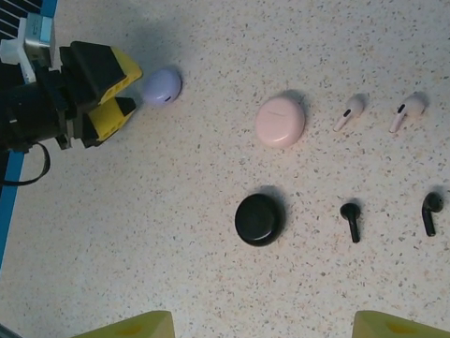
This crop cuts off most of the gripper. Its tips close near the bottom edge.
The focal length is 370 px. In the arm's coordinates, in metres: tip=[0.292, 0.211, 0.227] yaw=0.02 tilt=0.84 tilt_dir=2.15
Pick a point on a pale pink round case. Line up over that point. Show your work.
Pale pink round case: at (280, 118)
Spot straight below the gripper: (412, 292)
Error right in the picture ≈ -0.095 m
Error up in the picture ≈ 0.154 m
Picture right, in the arm's axes = (cos(yaw), sin(yaw)) = (cos(0.02), sin(0.02)) = (1.000, 0.020)
Picture up, in the arm's axes = (-sin(yaw), cos(yaw)) = (-0.020, 1.000)
Move = error right × picture right + error up × picture up = -0.095 × (1.000, 0.020) + 0.154 × (-0.020, 1.000) = (-0.098, 0.152) m
Target = tip + move = (0.292, 0.211) + (-0.098, 0.152) = (0.194, 0.363) m
Distance to move = √((-0.098)² + 0.152²) = 0.181 m
Lined up before moving (within 0.02 m)? 0.181 ≥ 0.02, so no
